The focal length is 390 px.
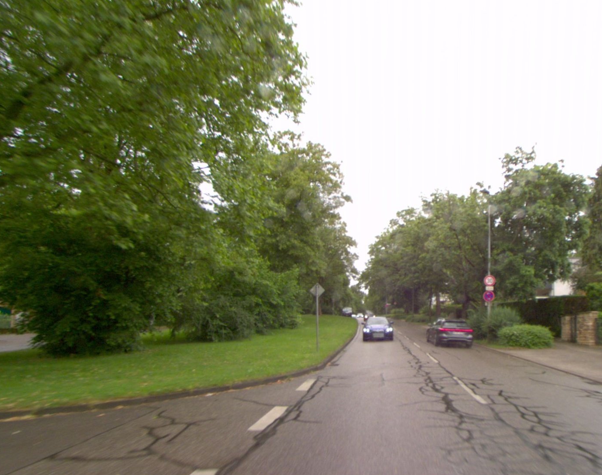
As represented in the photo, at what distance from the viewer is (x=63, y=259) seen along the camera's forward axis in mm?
15318

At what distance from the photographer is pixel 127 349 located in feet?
58.3

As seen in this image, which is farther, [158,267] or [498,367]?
[158,267]

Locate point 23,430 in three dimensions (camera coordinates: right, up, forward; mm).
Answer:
(-4351, -3147, 6972)

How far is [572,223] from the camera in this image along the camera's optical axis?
788 inches

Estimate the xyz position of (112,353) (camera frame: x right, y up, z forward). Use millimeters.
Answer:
(-7354, -4783, 17351)

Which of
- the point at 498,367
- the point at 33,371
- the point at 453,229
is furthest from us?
the point at 453,229

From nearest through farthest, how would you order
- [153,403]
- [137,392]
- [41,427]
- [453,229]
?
1. [41,427]
2. [153,403]
3. [137,392]
4. [453,229]

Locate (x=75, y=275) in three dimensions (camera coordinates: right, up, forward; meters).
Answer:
(-7.17, -1.44, 14.96)

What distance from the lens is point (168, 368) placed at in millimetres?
12060

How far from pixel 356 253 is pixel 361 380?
154 feet

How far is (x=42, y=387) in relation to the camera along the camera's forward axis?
1019 centimetres

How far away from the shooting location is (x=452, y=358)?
44.5 ft

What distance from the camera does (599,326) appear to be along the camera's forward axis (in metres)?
15.3

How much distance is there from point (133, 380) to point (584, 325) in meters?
18.5

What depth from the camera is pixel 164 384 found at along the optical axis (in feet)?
31.2

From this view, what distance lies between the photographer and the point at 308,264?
3625 centimetres

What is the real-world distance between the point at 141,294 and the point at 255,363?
21.8ft

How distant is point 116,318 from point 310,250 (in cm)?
2140

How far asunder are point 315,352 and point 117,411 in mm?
8959

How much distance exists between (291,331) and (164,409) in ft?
74.3

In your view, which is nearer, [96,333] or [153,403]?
[153,403]

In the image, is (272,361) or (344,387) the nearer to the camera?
(344,387)
